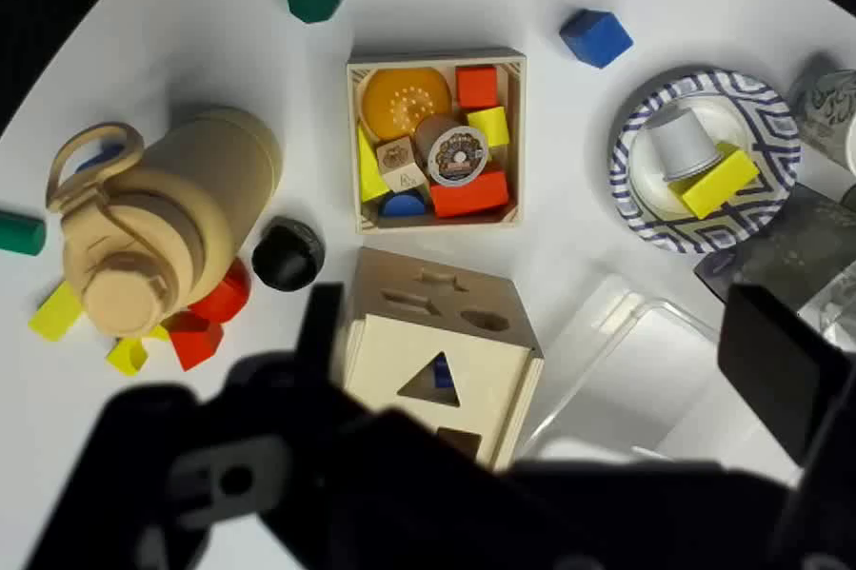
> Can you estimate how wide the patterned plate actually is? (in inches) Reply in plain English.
The patterned plate: about 5.9 inches.
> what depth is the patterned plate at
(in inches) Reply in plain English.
I'd estimate 22.4 inches.
